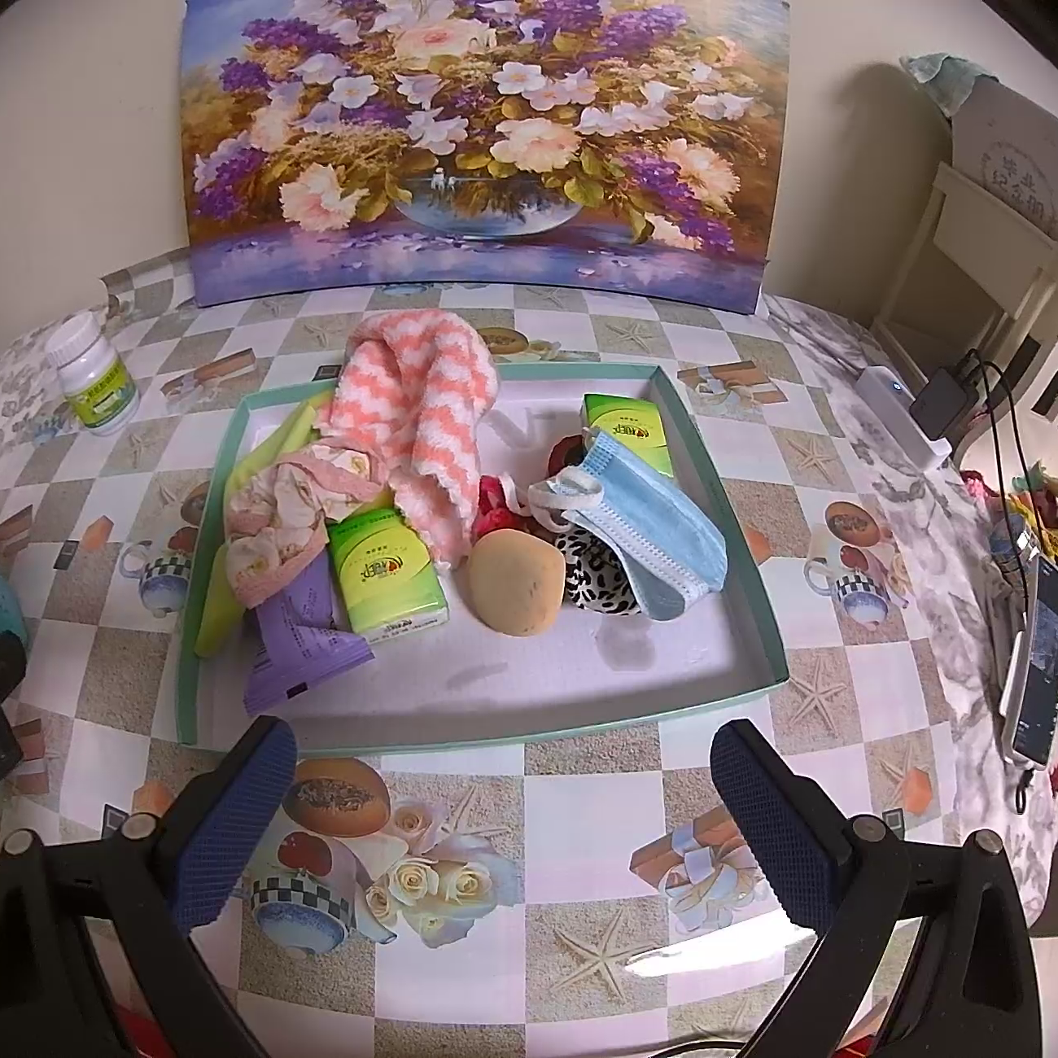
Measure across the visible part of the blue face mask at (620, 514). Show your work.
Real size ≈ 8.2 cm
Opposite edges: (567, 467), (710, 592)
Size in pixels = sqrt((710 - 567)^2 + (592 - 467)^2) = 190 px
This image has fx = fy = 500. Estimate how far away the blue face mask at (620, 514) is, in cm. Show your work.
Depth = focal length * real size / size in pixels = 500 * 8.2 / 190 = 21.6 cm
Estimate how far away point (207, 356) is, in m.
0.367
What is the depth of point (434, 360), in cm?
24.2
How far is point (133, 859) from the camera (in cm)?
5.4
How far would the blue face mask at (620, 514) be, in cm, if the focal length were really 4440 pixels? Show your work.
Depth = focal length * real size / size in pixels = 4440 * 8.2 / 190 = 191.6 cm
